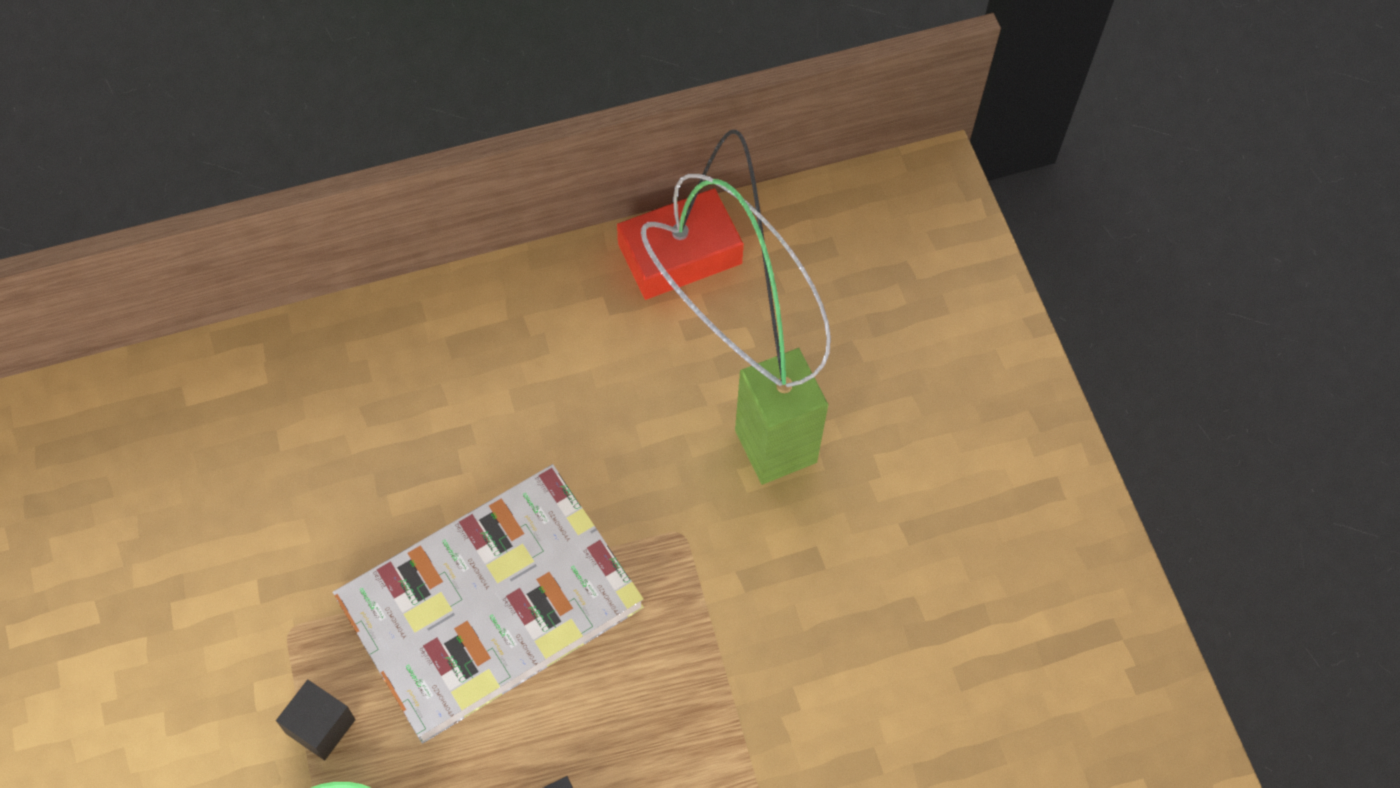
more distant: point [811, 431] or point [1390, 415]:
point [1390, 415]
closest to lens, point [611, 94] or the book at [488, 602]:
book at [488, 602]
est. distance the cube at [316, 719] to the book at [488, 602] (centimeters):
19
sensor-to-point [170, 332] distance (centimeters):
178
